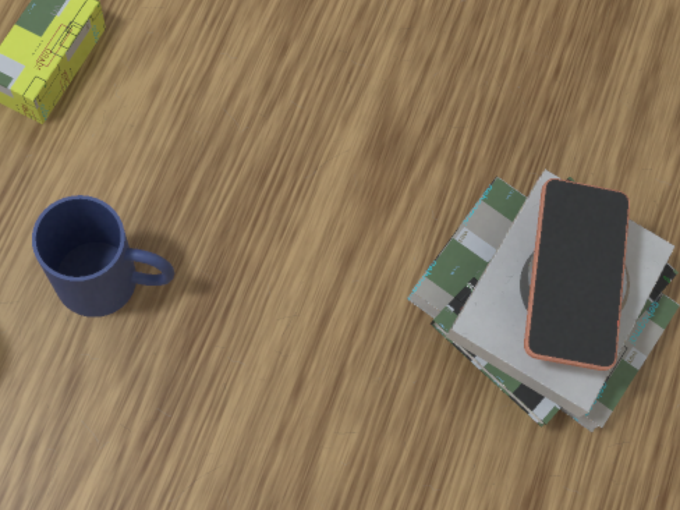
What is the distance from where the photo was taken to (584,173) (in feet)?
3.254

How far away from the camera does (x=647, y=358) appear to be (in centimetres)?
94.0

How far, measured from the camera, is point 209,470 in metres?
0.872

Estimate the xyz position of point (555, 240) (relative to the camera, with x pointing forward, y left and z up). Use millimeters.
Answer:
(847, -174, 12)

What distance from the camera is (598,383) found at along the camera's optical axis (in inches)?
33.77

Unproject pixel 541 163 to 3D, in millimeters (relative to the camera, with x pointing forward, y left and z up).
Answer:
(990, -190, 86)

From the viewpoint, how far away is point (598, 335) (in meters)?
0.825

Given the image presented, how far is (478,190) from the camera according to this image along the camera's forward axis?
3.201ft

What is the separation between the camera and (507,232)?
2.965ft

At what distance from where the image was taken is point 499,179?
952 mm

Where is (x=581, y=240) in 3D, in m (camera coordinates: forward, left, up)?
(0.849, -0.196, 0.012)

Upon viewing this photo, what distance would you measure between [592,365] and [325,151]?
0.319 m

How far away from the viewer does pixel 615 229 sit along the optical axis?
85.5 cm
